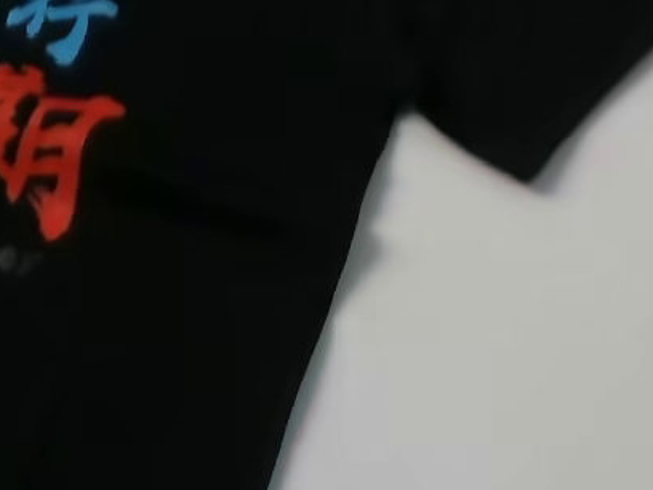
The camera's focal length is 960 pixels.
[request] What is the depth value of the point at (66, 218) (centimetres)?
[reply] 38.4cm
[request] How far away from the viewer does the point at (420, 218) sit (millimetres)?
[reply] 393mm
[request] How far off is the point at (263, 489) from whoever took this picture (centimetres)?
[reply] 35.5cm
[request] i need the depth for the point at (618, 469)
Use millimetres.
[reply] 365mm
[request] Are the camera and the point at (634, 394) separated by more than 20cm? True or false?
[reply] True
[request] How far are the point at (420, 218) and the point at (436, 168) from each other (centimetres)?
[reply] 2.3cm
